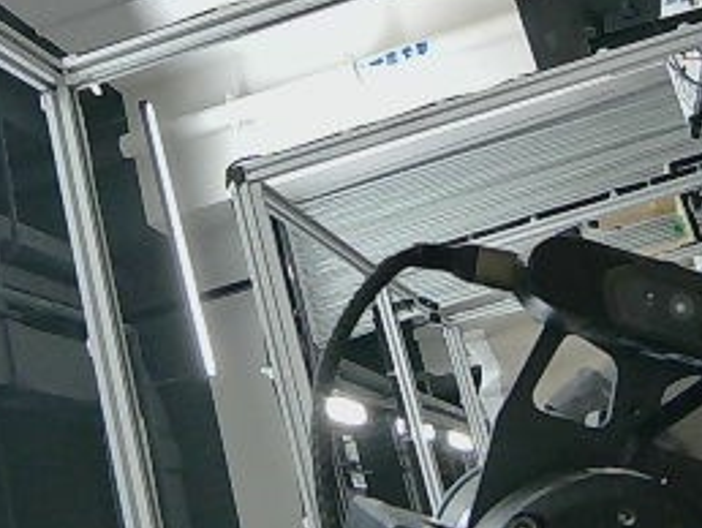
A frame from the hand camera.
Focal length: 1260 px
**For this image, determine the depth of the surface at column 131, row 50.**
1468 mm

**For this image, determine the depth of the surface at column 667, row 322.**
359 mm

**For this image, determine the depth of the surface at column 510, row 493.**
359 mm

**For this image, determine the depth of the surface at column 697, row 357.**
361 mm

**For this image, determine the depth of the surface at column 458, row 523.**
392 mm

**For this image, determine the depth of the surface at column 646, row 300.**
361 mm

